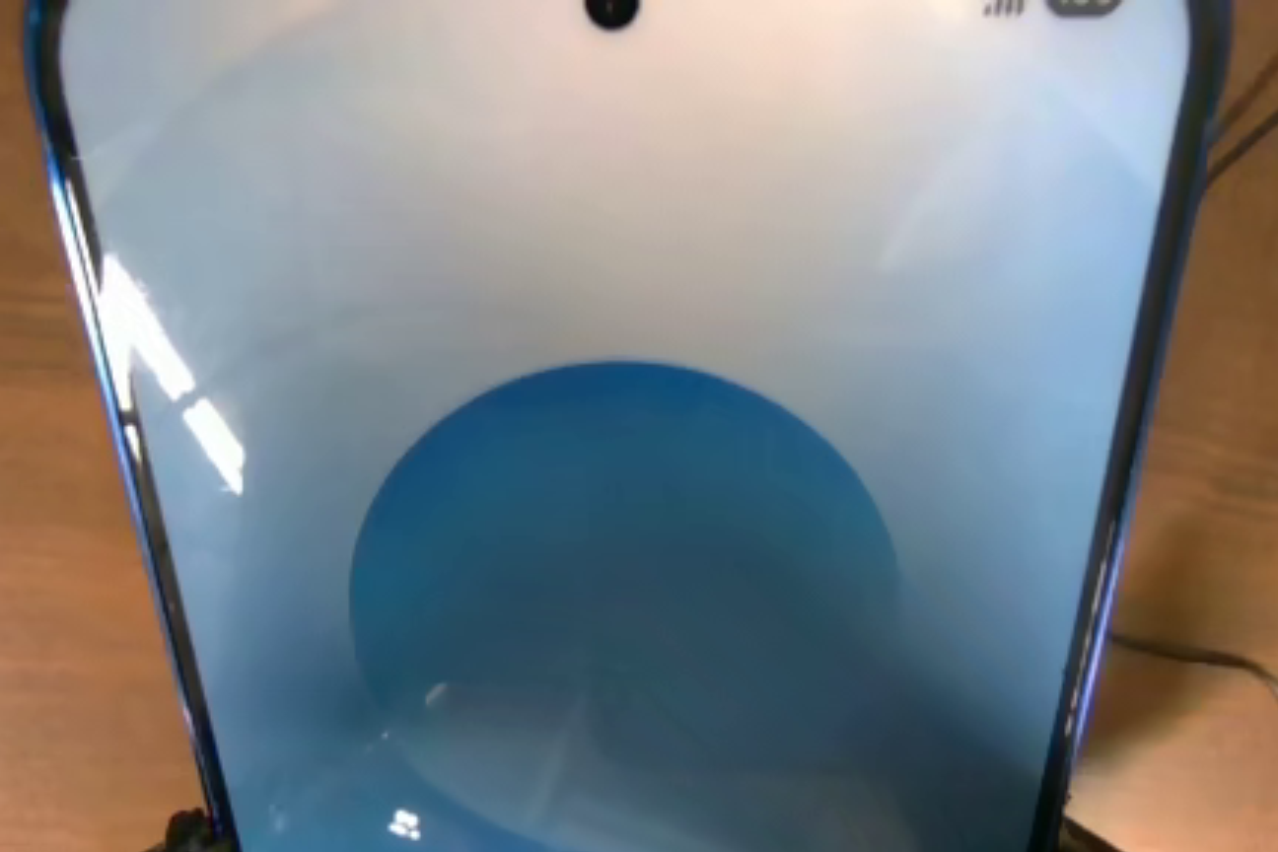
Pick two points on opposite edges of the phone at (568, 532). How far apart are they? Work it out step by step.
Physical size ~ 7.6 cm
Edge pixels: (140, 532), (1119, 532)
Apparent size = 1119 - 140 = 979 px
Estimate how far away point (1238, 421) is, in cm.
43.0
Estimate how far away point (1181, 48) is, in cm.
5.9
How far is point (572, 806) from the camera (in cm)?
8.4
